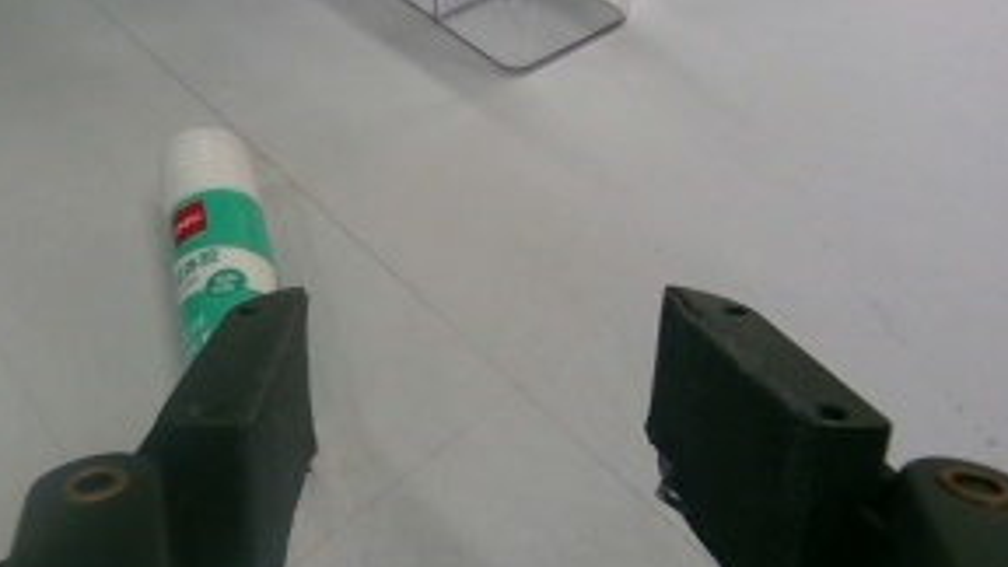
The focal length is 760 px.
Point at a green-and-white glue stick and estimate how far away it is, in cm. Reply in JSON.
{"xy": [211, 204], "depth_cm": 18.8}
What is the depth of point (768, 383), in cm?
7.4
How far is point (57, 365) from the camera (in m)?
0.19
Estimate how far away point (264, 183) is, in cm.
22.9
